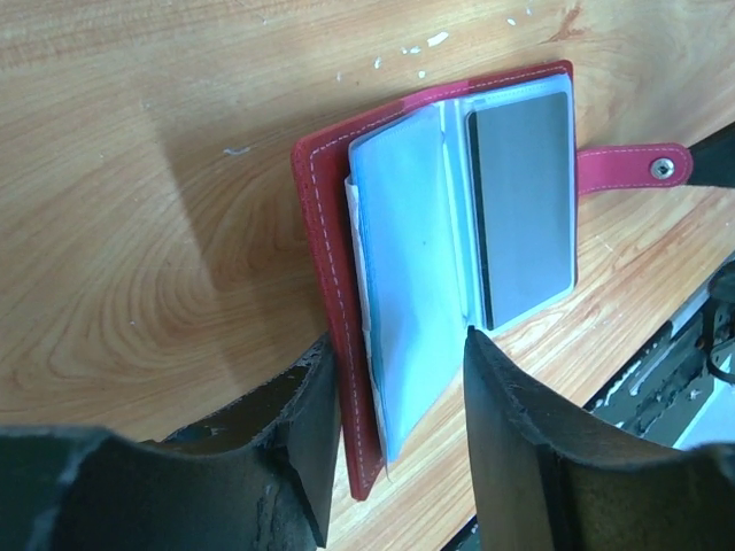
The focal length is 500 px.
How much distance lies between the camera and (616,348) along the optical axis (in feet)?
0.948

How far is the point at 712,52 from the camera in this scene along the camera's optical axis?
0.280m

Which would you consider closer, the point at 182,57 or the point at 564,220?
the point at 182,57

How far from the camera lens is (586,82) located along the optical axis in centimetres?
21.5

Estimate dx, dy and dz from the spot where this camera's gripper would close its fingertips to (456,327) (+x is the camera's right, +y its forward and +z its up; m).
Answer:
(0.021, 0.031, 0.000)

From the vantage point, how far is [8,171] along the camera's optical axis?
109 mm

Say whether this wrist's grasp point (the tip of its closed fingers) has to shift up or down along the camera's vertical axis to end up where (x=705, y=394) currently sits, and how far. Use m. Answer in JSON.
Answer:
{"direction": "down", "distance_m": 0.083}

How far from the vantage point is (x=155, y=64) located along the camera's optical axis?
0.392 ft

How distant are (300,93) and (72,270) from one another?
0.073 meters

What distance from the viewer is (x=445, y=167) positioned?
0.526ft

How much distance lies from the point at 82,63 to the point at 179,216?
38 mm

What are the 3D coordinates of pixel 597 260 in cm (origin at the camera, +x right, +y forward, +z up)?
(12.2, 25.4, 0.8)

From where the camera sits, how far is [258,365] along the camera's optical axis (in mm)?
152

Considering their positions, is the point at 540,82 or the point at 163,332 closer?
the point at 163,332

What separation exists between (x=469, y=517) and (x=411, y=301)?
0.472 feet

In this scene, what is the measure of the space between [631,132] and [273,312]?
208 mm

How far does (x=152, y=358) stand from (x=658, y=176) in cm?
21.3

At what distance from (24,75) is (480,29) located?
5.37 inches

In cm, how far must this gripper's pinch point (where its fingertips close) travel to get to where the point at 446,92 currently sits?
8.2

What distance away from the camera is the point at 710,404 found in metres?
0.418

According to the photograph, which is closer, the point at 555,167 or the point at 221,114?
the point at 221,114

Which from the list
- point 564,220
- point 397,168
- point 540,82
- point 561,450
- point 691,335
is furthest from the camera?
point 691,335

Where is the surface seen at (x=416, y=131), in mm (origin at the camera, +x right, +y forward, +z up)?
(14, 143, 41)

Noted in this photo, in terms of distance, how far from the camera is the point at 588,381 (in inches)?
10.93

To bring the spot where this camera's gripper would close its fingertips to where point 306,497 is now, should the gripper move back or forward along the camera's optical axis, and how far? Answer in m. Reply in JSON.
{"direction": "back", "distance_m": 0.062}

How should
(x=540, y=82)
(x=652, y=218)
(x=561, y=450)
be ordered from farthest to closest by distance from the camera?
(x=652, y=218) → (x=540, y=82) → (x=561, y=450)

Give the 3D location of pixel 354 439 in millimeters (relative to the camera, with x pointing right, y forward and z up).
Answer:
(-3, 139, -46)
